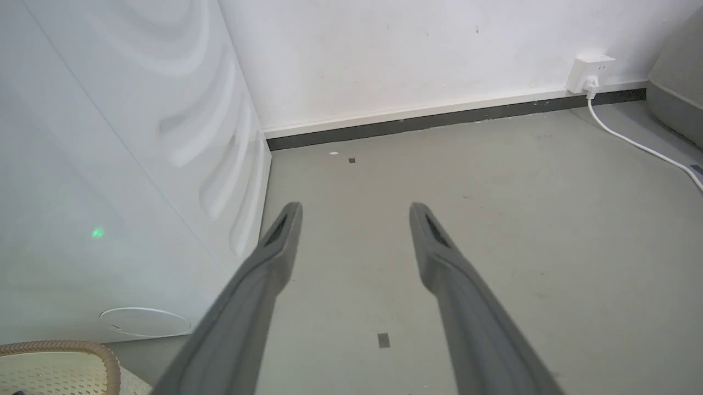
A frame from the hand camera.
Query: Give the depth of the washing machine seen at (110, 164) relative to the camera.
Result: The washing machine seen at (110, 164) sits about 21.4 centimetres away.
Query: Give the depth of the grey floor seen at (522, 247) relative to the camera.
Result: The grey floor seen at (522, 247) sits about 50.0 centimetres away.
Query: Give the depth of the point at (347, 340) relative to the camera.
Result: The point at (347, 340) sits about 41.9 centimetres away.
Query: Give the depth of the point at (478, 261) relative to the camera.
Result: The point at (478, 261) sits about 49.0 centimetres away.
Query: Give the depth of the point at (359, 230) relative to the camera.
Result: The point at (359, 230) sits about 56.3 centimetres away.
